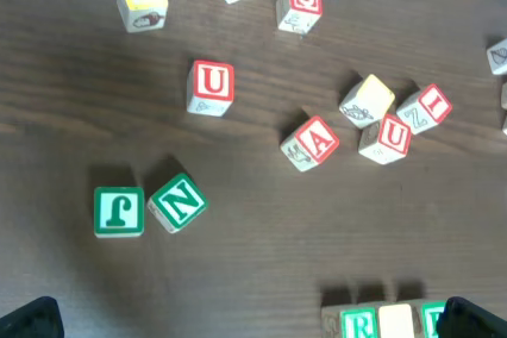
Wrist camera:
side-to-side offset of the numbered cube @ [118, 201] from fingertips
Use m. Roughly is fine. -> left 0.08 metres
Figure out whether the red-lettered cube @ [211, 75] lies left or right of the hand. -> left
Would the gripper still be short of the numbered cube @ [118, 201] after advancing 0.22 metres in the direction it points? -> no
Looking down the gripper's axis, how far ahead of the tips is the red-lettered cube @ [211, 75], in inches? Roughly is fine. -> 9 inches
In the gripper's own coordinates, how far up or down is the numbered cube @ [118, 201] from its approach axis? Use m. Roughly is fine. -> down 0.05 metres
